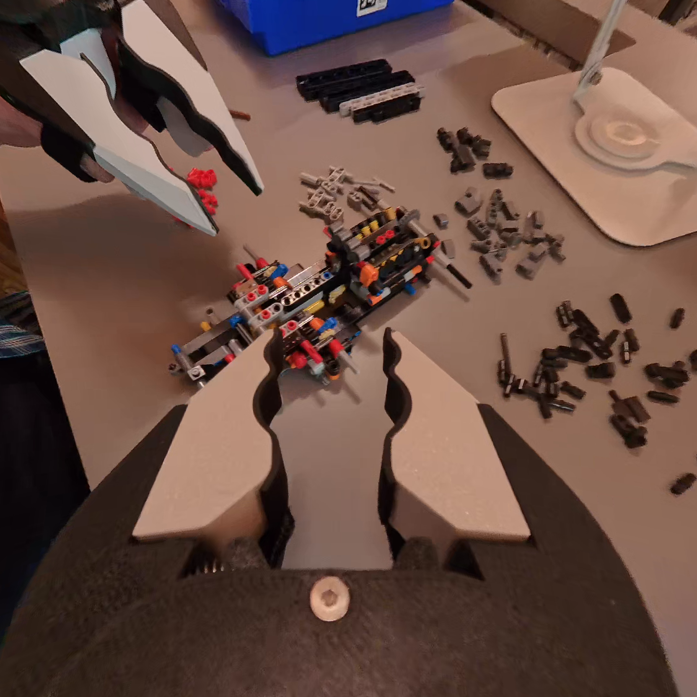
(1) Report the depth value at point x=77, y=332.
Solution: 0.235 meters
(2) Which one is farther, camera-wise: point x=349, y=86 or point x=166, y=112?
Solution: point x=349, y=86
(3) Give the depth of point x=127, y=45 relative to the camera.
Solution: 0.175 meters
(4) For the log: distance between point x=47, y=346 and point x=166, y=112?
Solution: 0.177 meters
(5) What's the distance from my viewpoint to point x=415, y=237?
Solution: 0.263 meters
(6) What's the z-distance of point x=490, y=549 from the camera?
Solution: 0.059 meters
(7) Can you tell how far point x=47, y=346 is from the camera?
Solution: 0.230 meters
